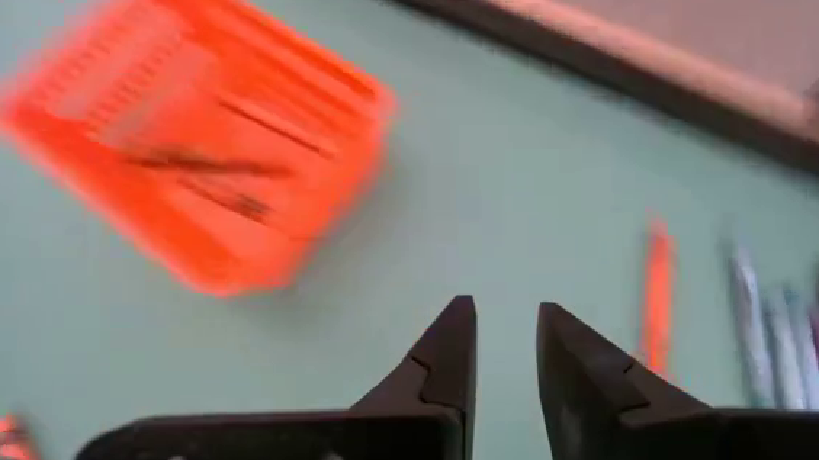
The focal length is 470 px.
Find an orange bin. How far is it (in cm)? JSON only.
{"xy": [198, 132], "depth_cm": 27.4}
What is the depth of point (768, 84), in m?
0.26
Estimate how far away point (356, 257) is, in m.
0.25
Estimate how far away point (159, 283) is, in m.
0.25
